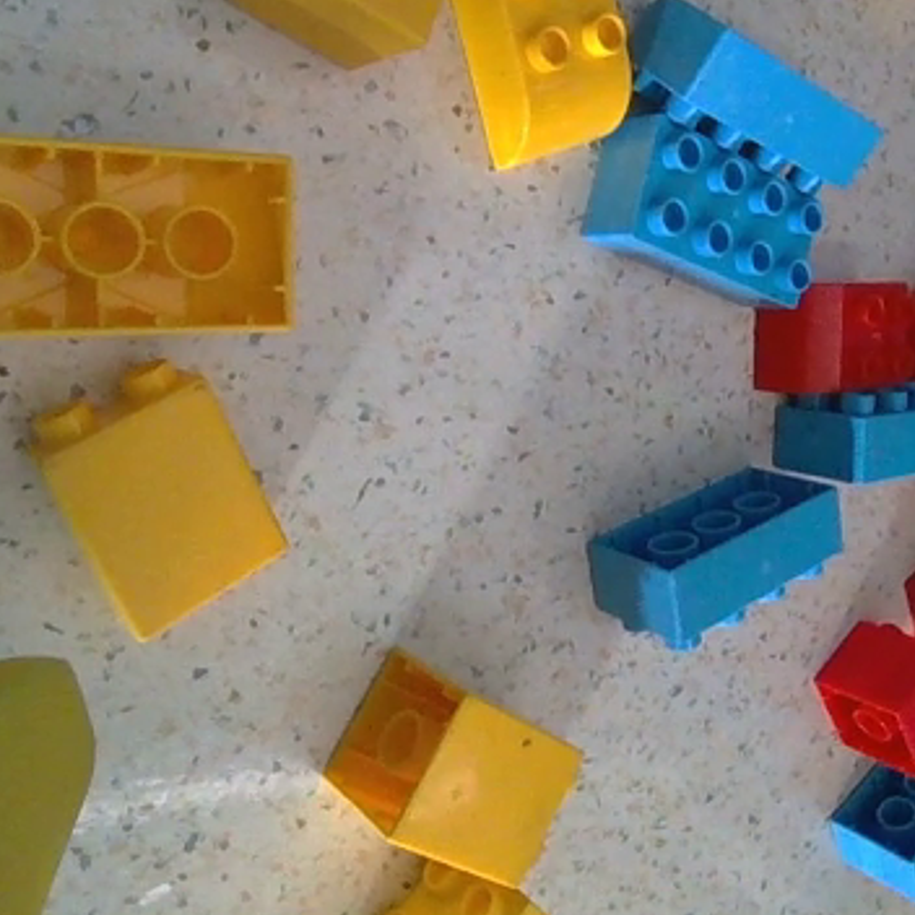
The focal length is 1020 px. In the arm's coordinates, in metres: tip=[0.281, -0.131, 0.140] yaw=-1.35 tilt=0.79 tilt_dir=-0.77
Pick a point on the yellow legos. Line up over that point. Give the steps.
Yellow legos: at (84, 232)
Spot straight below the gripper: (179, 503)
Offset right in the image ~ -0.015 m
Offset up in the image ~ 0.048 m
Image right, in the arm's axes = (cos(yaw), sin(yaw)) = (cos(-1.35), sin(-1.35)) = (0.219, -0.976)
Image up, in the arm's axes = (-sin(yaw), cos(yaw)) = (0.976, 0.219)
Move = offset right * image right + offset up * image up = -0.015 * (0.219, -0.976) + 0.048 * (0.976, 0.219) = (0.044, 0.025) m
Goal = tip + move = (0.281, -0.131) + (0.044, 0.025) = (0.325, -0.106) m
Length of the move = sqrt(0.044**2 + 0.025**2) = 0.051 m
Lined up before the move (within 0.02 m)? 0.051 >= 0.02, so no
